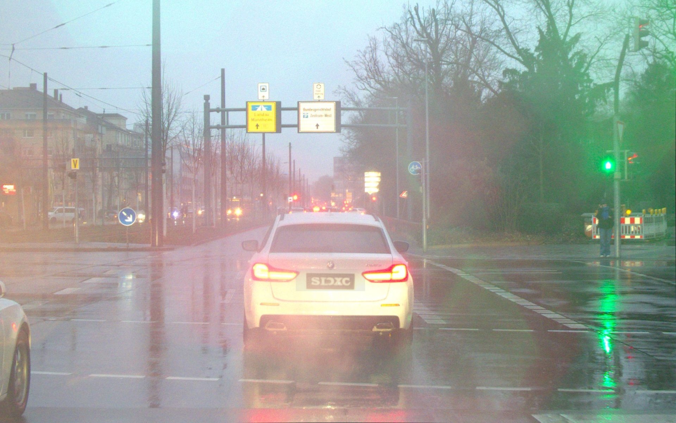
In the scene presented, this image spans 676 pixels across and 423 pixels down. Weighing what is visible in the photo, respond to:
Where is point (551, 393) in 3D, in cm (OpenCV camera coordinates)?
(188, 162, 1055)

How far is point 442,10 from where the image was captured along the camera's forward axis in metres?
65.0

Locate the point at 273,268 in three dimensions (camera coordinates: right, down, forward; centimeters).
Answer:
(-62, 60, 1206)

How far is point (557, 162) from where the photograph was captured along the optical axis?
198 feet

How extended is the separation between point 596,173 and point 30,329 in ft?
171

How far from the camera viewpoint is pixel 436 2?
6468cm

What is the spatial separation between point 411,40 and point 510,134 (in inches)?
463

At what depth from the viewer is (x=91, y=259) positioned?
4048 cm

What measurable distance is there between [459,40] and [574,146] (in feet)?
27.2

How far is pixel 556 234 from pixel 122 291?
18.0 metres

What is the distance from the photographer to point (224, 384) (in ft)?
39.0

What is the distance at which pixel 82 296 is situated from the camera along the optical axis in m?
40.6

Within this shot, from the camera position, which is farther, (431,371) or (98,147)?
(98,147)

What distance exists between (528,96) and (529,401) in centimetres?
5180

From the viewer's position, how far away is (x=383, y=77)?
65.1 metres

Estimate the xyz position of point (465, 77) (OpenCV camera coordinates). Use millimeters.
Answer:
(6130, -6086, 56928)

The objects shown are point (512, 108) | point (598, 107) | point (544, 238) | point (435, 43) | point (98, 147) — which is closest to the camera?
point (98, 147)

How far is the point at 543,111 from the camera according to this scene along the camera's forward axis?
173ft

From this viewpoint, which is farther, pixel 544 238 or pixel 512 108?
pixel 512 108

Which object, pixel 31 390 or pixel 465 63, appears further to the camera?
pixel 465 63

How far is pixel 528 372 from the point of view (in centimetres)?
1183

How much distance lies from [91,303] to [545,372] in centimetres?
3491

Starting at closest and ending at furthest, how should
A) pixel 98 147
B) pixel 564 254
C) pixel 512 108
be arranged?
pixel 98 147
pixel 564 254
pixel 512 108
